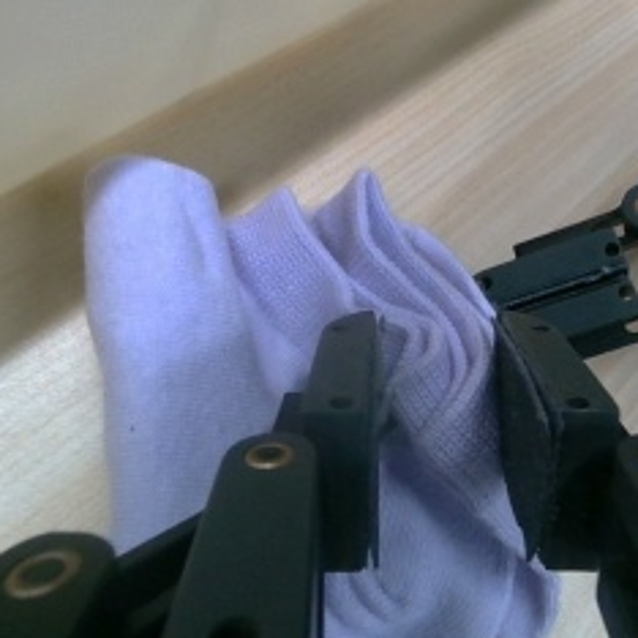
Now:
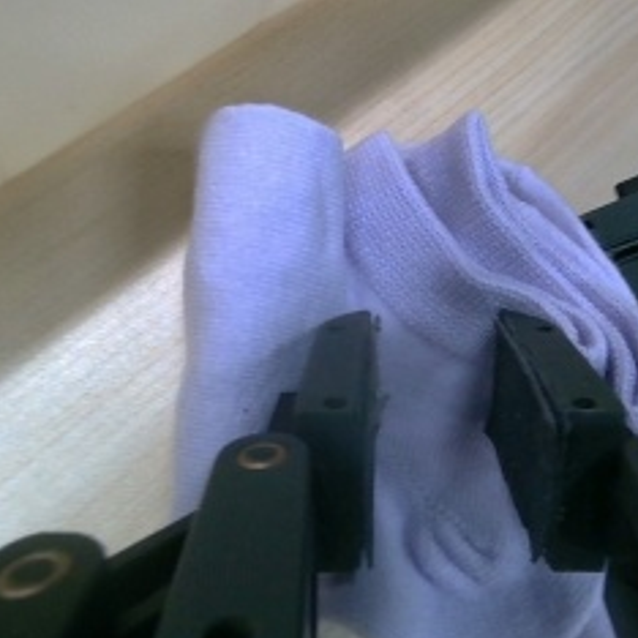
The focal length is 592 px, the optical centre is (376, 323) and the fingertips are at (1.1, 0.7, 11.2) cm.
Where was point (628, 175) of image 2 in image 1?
[524, 238]
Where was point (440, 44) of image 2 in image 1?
[362, 117]
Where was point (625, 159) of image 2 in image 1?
[529, 225]
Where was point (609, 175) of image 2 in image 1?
[511, 239]
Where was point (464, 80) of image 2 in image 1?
[383, 150]
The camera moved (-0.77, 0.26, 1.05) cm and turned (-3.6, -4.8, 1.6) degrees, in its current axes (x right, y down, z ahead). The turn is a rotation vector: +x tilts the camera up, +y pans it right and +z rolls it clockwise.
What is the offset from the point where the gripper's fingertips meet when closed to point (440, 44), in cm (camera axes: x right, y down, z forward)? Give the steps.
In image 1: (362, 117)
Lens distortion: small
Corrected for the turn = (362, 117) rotated by (3.6, 4.8, -1.6) degrees = (405, 74)
Parallax in x = 405 - 440 = -35 px
Pixels from centre = 405 - 376 = 29 px
Depth = (focal length · move right - pixels from centre · move ahead) / parallax = (592 · (-0.77) - 29 · 1.05) / (-35) = (-455.84 - 30.45) / (-35) = -486.29 / (-35) = 13.9 cm
Right of the camera = (x - centre x) · depth / focal length = (440 - 376) · 13.9 / 592 = 1.5 cm
Down from the camera = (y - centre y) · depth / focal length = (44 - 323) · 13.9 / 592 = -6.6 cm
Offset = (right, down, depth) - fingertips = (1.5, -6.6, 13.9) - (1.1, 0.7, 11.2) = (0.4, -7.3, 2.7) cm
Is that point where the fingertips would close? no
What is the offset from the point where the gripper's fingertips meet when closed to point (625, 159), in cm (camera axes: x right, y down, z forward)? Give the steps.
In image 1: (529, 225)
Lens distortion: small
Corrected for the turn = (529, 225) rotated by (3.6, 4.8, -1.6) degrees = (582, 178)
Parallax in x = 582 - 625 = -43 px
Pixels from centre = 582 - 376 = 206 px
Depth = (focal length · move right - pixels from centre · move ahead) / parallax = (592 · (-0.77) - 206 · 1.05) / (-43) = (-455.84 - 216.3) / (-43) = -672.14 / (-43) = 15.6 cm
Right of the camera = (x - centre x) · depth / focal length = (625 - 376) · 15.6 / 592 = 6.6 cm
Down from the camera = (y - centre y) · depth / focal length = (159 - 323) · 15.6 / 592 = -4.3 cm
Offset = (right, down, depth) - fingertips = (6.6, -4.3, 15.6) - (1.1, 0.7, 11.2) = (5.5, -5.0, 4.4) cm
Is that point where the fingertips would close? no
